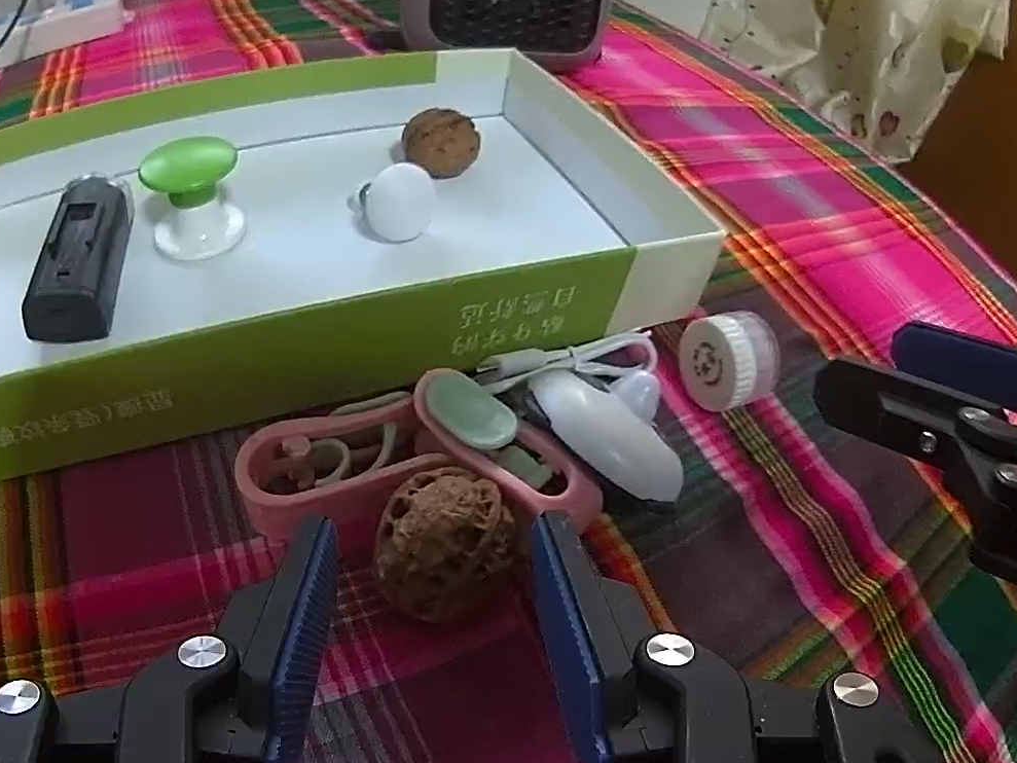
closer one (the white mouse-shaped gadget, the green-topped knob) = The white mouse-shaped gadget.
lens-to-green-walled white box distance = 14.1 cm.
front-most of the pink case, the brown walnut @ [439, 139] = The pink case.
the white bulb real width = 2.6 cm.
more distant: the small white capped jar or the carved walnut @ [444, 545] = The small white capped jar.
